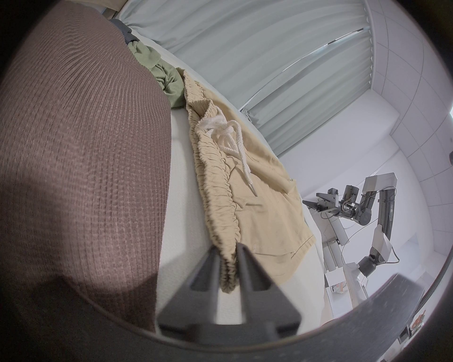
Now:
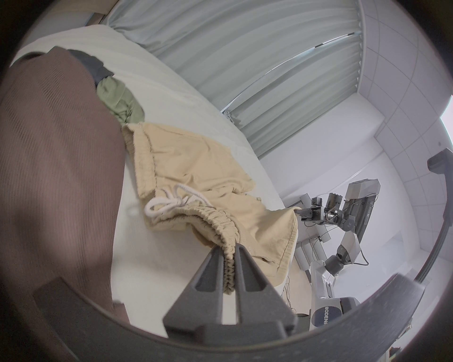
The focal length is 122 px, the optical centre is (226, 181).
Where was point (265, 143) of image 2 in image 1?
[282, 142]
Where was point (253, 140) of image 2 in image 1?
[271, 140]
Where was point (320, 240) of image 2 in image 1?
[339, 242]
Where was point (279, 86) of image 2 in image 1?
[296, 83]
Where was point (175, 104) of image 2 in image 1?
hidden
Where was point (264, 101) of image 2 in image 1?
[282, 99]
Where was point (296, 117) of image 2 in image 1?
[313, 115]
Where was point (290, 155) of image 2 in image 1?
[308, 155]
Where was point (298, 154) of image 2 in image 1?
[315, 154]
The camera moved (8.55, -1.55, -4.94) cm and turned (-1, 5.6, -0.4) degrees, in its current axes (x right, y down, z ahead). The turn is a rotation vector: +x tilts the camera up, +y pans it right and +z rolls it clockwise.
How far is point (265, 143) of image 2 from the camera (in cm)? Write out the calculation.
In image 1: (282, 142)
Lens distortion: too large to triangulate
Depth by eye ≈ 203.8 cm
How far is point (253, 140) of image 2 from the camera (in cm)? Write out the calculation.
In image 1: (271, 140)
Lens distortion: small
Corrected for the turn = (271, 140) rotated by (1, -5.6, 0.4) degrees = (258, 139)
Shift in x = 258 - 253 = 5 px, too small to triangulate
Depth by eye ≈ 189.3 cm
